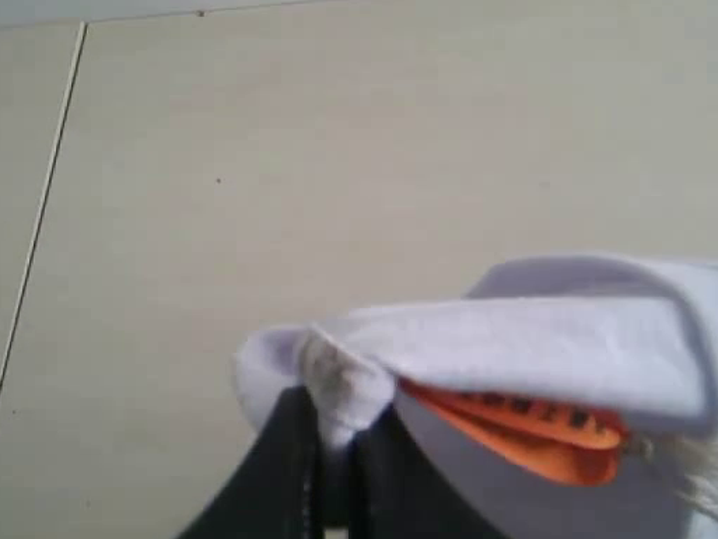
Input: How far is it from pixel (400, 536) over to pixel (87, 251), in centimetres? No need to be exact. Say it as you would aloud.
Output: fifty-five centimetres
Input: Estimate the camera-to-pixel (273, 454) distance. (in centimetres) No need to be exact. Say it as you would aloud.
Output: nine centimetres
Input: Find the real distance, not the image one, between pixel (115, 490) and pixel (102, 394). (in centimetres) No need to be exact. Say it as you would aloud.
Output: seven centimetres
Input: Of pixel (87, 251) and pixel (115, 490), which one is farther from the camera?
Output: pixel (87, 251)
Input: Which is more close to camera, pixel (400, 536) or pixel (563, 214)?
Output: pixel (400, 536)
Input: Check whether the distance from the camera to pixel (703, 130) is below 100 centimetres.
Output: yes
